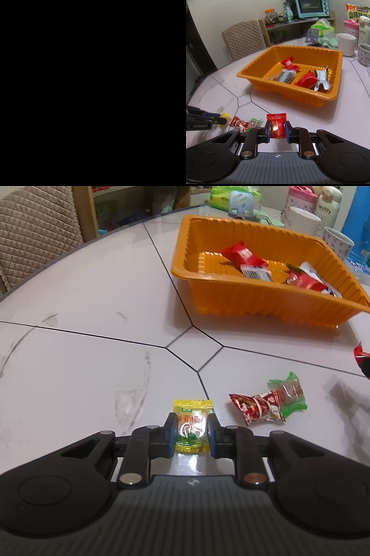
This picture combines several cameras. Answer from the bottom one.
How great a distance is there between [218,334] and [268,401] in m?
0.10

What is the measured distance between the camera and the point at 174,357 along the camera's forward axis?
0.727 feet

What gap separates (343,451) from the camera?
16.5 cm

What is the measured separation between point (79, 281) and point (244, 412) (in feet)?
1.02

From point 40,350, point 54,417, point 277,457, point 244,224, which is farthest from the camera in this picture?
point 244,224

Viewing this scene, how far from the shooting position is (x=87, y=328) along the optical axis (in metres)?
0.24

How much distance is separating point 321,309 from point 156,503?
0.27 metres

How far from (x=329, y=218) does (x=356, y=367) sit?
0.46 metres

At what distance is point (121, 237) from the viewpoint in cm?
38.3

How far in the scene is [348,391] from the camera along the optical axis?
0.20 metres

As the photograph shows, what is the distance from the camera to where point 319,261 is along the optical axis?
296 mm

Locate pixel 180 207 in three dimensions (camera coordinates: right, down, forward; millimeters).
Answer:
(-39, -959, 976)

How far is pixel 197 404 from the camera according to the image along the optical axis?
0.536 ft

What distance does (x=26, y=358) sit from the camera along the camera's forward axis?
217 mm

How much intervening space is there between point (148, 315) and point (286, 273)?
0.25 m

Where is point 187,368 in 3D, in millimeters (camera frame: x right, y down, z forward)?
(2, -3, 215)

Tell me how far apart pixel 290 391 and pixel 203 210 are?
0.59 metres

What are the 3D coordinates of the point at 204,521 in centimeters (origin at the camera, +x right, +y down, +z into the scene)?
(0.4, 3.8, 4.4)

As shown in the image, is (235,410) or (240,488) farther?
(235,410)

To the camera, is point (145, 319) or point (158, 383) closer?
point (158, 383)

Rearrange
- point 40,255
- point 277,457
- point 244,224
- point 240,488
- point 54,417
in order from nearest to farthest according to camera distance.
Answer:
point 240,488 < point 277,457 < point 54,417 < point 244,224 < point 40,255

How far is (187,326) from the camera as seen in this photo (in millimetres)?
244

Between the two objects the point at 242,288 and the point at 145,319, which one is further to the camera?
the point at 145,319
